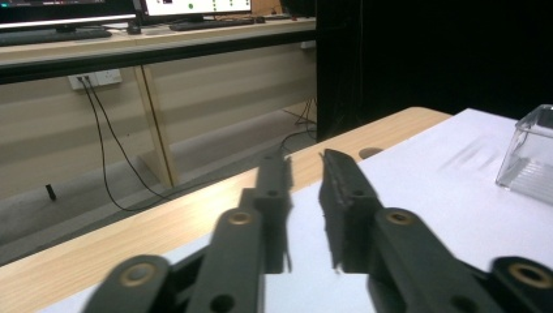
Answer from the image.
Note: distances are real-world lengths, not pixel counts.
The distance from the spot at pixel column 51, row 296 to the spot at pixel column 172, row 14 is 1.54 m.
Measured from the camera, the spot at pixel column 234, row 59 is 1.45 m away.
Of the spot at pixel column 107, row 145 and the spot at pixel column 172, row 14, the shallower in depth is the spot at pixel column 107, row 145.
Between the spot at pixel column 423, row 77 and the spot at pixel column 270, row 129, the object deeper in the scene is the spot at pixel column 270, row 129.
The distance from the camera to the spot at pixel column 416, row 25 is 1.06 m.
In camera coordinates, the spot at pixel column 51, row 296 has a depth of 0.24 m.
